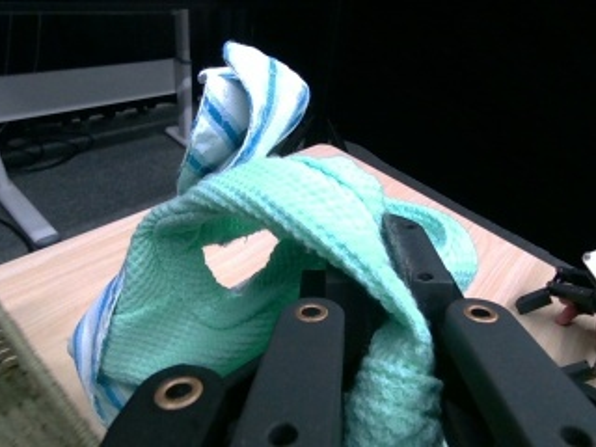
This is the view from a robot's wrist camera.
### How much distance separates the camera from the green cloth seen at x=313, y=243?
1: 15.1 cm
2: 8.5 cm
2

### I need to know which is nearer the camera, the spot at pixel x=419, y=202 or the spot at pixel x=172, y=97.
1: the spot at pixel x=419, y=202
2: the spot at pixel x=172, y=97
1

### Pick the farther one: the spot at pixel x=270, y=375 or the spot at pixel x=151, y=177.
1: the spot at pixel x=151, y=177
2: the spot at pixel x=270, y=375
1

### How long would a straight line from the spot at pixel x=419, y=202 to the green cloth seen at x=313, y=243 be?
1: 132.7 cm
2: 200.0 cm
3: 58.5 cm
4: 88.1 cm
3

